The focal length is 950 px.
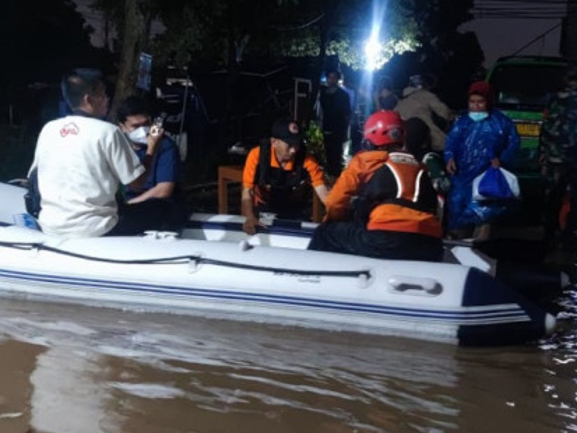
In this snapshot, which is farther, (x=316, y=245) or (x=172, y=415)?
(x=316, y=245)

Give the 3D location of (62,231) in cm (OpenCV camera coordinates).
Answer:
(-145, 10, 621)

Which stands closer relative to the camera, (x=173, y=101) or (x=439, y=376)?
(x=439, y=376)

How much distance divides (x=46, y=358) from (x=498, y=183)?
149 inches

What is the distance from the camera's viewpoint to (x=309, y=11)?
1627cm

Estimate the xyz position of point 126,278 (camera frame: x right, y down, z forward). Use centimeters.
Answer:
(-100, 39, 597)

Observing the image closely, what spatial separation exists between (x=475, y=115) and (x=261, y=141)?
185 centimetres

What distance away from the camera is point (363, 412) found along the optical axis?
4338 mm

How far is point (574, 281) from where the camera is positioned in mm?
7469

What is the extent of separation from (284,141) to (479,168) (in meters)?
1.75

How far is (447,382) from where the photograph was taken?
481 cm

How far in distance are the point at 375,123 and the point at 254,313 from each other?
1.37m

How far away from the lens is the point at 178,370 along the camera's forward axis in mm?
4895

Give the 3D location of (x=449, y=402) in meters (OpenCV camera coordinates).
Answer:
(0.77, 0.90, 4.49)

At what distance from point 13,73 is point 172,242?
30.9 m

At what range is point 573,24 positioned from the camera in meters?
35.1

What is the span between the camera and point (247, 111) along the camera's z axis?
1564 cm

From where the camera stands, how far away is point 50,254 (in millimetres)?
6144

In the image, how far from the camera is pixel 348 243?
19.3ft

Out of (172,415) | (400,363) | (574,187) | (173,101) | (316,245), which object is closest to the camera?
(172,415)

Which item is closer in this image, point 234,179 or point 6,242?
point 6,242

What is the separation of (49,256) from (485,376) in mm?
2886

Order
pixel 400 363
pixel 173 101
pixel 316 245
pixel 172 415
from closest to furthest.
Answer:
pixel 172 415
pixel 400 363
pixel 316 245
pixel 173 101
